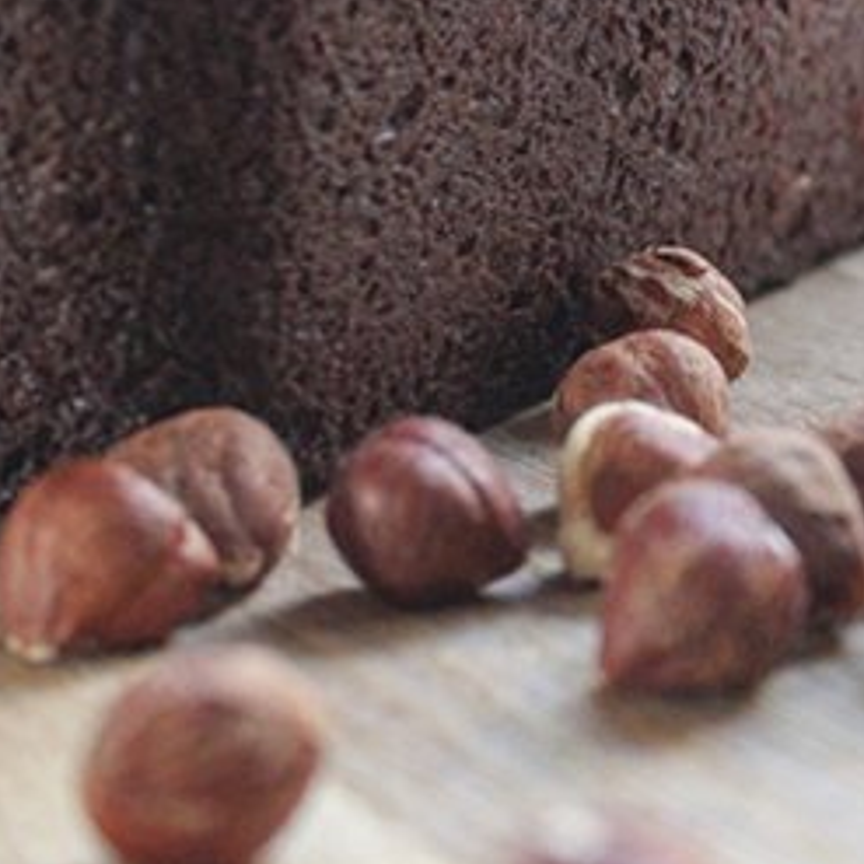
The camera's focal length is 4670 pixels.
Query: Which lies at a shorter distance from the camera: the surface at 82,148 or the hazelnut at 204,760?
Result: That's the hazelnut at 204,760.
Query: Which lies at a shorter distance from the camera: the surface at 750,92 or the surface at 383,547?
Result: That's the surface at 383,547.
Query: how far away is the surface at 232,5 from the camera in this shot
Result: 33.0 centimetres.
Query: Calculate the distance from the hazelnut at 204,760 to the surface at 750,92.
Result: It comes to 11.6 centimetres.
